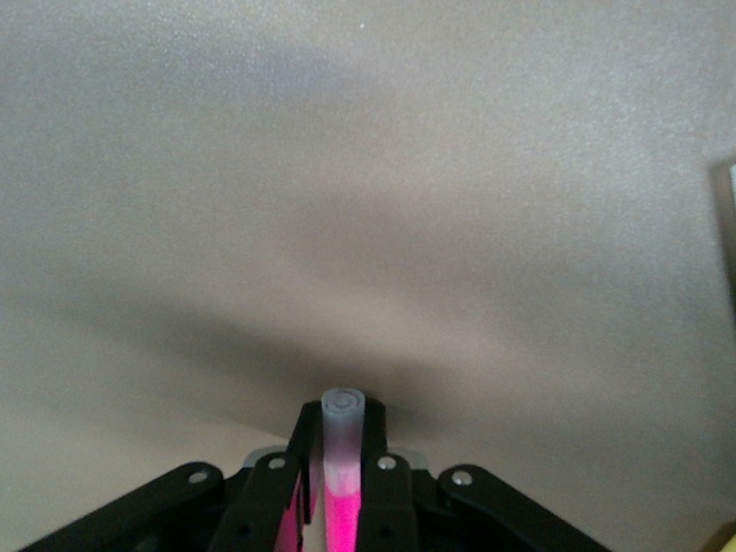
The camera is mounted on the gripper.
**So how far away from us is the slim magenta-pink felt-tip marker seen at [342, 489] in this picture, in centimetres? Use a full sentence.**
The camera sees the slim magenta-pink felt-tip marker seen at [342, 489] at a depth of 15.3 centimetres.

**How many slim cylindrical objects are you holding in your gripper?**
You are holding one slim cylindrical object.

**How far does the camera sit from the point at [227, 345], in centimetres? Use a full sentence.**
Looking through the camera, the point at [227, 345] is about 15.3 centimetres away.

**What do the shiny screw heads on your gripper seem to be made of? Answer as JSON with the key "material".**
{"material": "metal"}

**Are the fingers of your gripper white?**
No, the fingers of your gripper are black.

